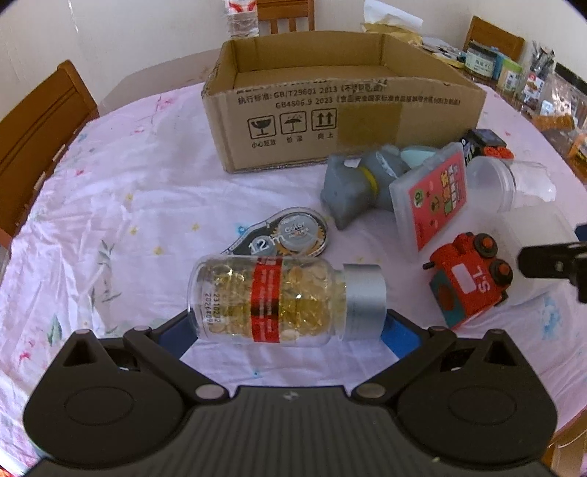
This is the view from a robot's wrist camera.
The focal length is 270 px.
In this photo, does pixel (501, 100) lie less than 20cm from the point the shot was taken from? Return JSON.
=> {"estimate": false}
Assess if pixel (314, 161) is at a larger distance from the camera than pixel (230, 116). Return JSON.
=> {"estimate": true}
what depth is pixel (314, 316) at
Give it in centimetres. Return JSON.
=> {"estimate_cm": 11.6}
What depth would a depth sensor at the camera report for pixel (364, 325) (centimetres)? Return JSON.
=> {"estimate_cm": 11.6}
